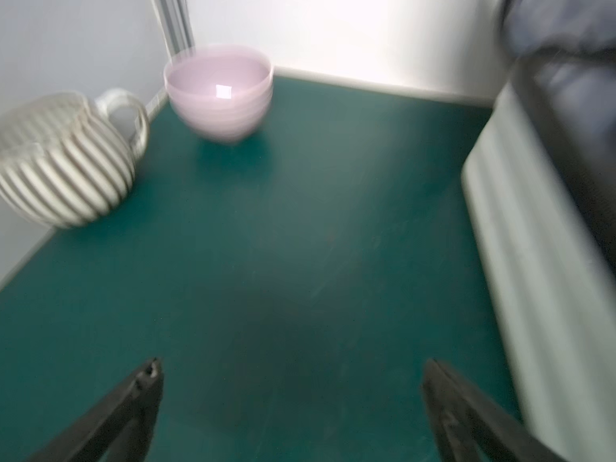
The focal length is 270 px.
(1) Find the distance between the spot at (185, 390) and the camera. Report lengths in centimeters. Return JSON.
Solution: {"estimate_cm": 17}
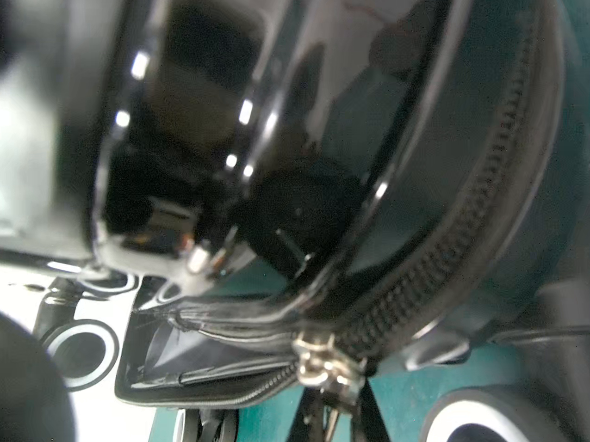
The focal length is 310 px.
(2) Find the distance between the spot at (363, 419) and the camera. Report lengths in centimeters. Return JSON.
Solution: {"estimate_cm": 7}
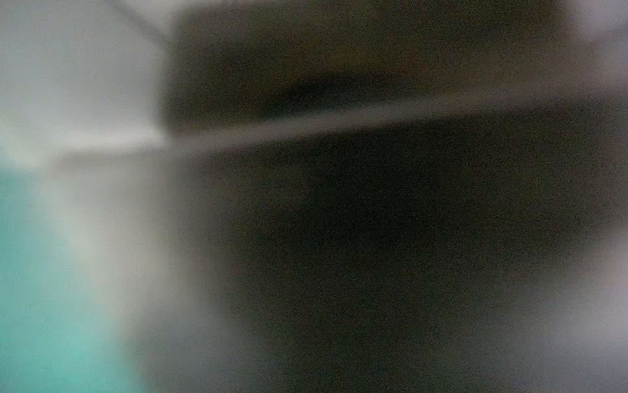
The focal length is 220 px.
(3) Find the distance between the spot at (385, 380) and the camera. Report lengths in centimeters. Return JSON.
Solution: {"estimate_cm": 7}
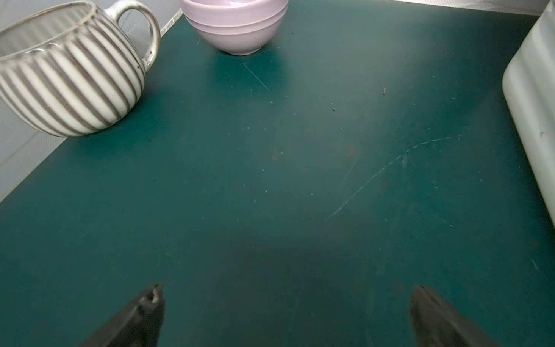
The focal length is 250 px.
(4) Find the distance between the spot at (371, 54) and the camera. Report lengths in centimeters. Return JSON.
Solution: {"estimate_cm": 28}
